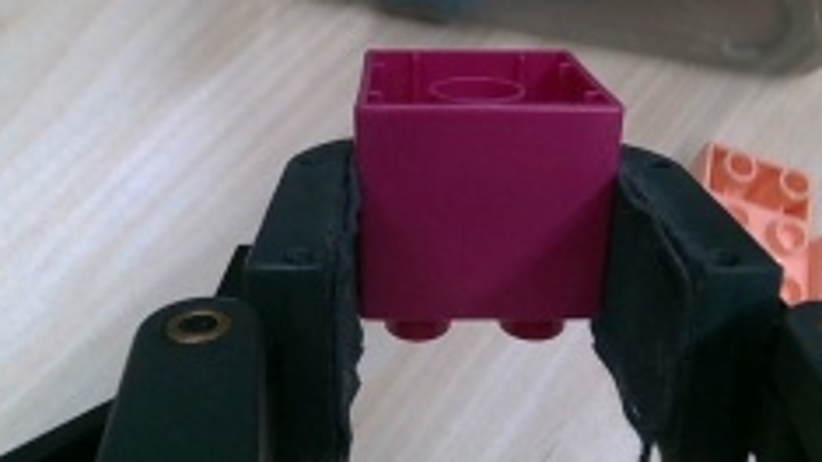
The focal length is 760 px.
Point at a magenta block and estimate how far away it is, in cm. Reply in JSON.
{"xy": [484, 183], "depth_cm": 9.4}
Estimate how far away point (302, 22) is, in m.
0.237
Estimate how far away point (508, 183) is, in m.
0.094
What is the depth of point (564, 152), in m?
0.092
